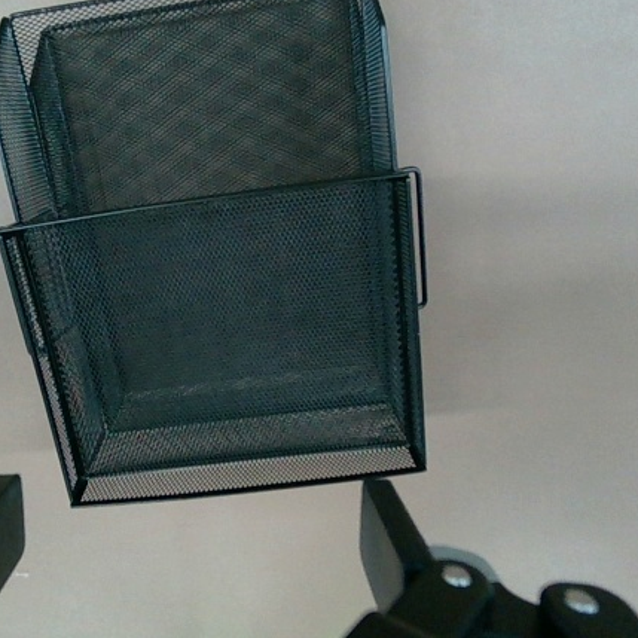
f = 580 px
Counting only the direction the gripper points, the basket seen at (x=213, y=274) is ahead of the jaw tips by 0.346 m.
